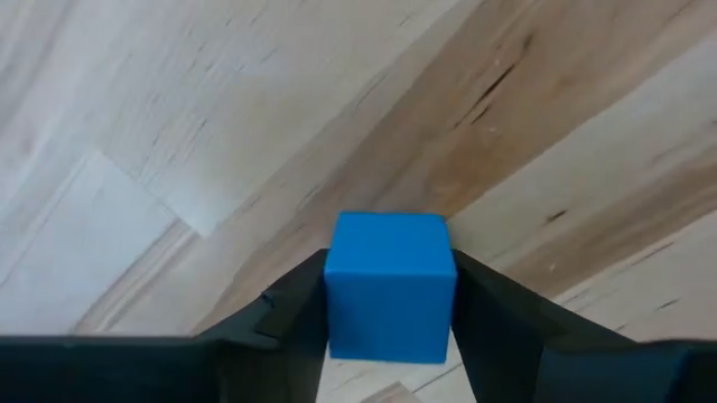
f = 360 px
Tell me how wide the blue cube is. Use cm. 3.0
